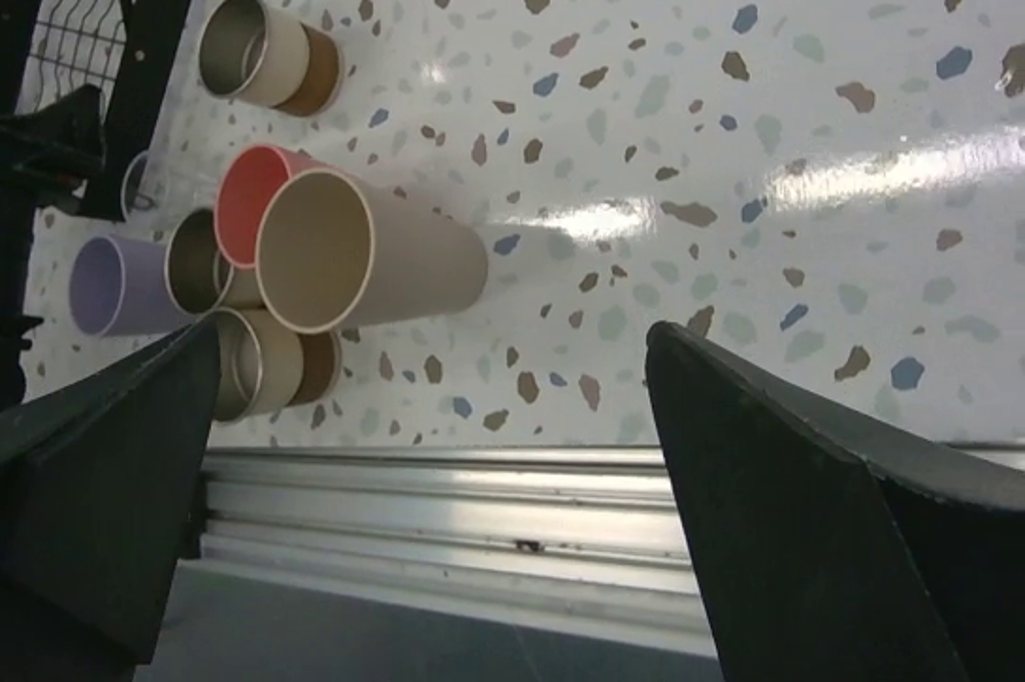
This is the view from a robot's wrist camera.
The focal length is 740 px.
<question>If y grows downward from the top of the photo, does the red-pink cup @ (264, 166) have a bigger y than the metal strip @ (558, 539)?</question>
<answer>no</answer>
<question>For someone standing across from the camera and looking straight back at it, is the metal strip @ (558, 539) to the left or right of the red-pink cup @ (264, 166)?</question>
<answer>left</answer>
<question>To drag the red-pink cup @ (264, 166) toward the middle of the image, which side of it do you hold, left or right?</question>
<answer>right</answer>
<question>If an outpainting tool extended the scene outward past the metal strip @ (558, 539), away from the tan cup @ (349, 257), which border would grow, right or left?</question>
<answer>right</answer>
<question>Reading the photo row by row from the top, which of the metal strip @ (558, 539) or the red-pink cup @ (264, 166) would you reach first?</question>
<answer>the red-pink cup</answer>
